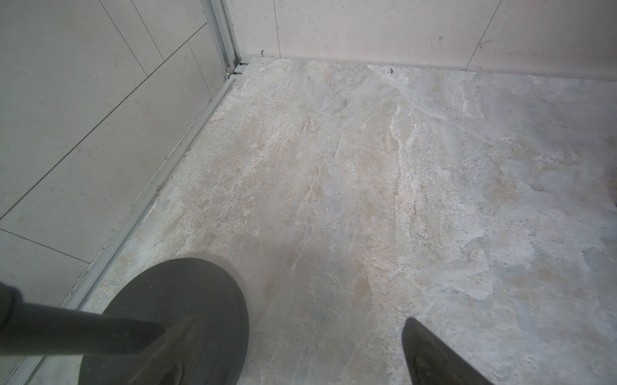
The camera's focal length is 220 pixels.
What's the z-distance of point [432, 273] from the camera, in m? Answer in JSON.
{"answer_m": 0.170}

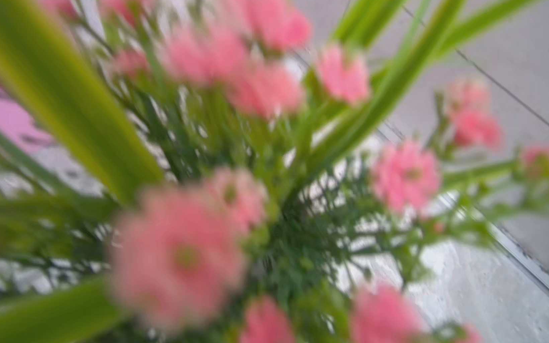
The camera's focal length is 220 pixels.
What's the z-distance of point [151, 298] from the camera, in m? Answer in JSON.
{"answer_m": 0.055}

